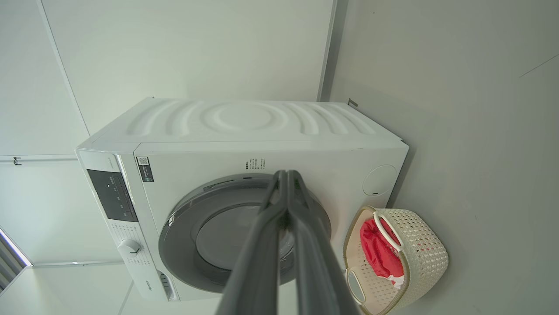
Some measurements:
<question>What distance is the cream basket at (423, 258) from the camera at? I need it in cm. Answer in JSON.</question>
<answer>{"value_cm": 43.1}</answer>
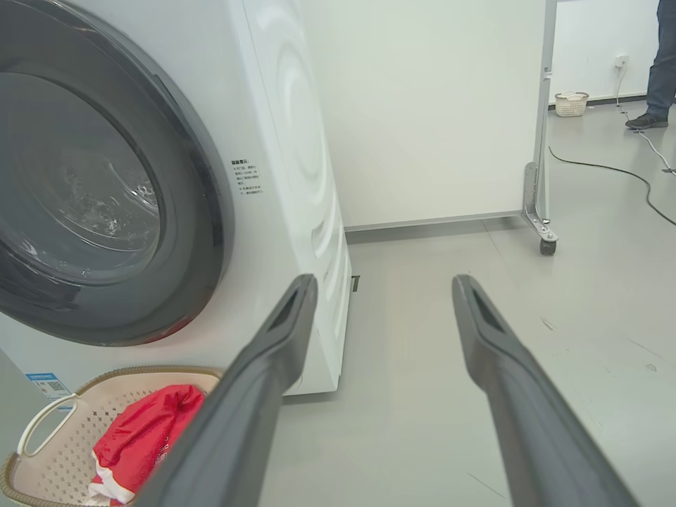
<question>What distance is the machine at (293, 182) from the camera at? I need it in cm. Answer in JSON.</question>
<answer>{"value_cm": 47.0}</answer>
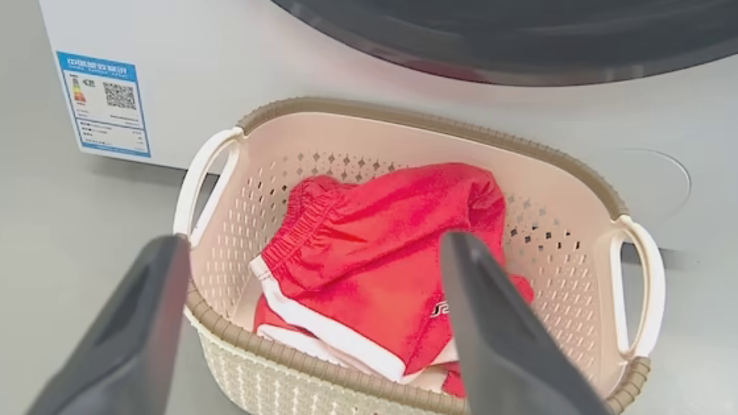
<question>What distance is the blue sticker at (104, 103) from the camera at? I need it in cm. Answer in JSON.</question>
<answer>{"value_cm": 50.3}</answer>
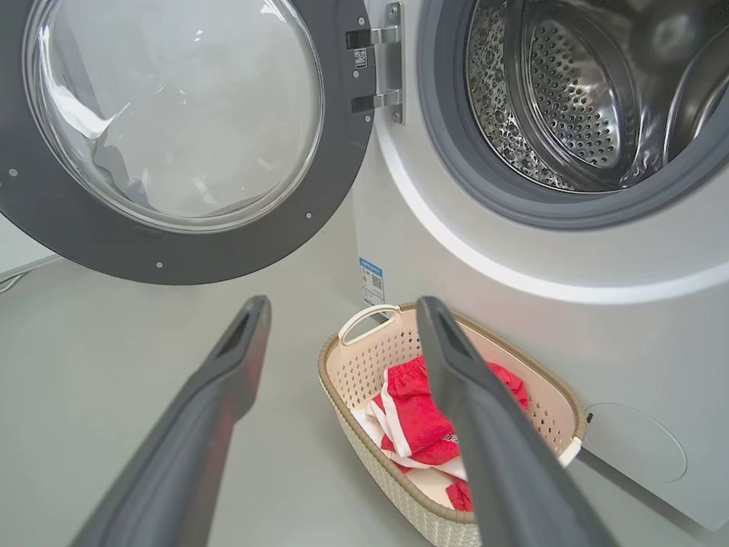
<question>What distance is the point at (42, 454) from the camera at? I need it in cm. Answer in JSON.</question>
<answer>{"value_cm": 48.0}</answer>
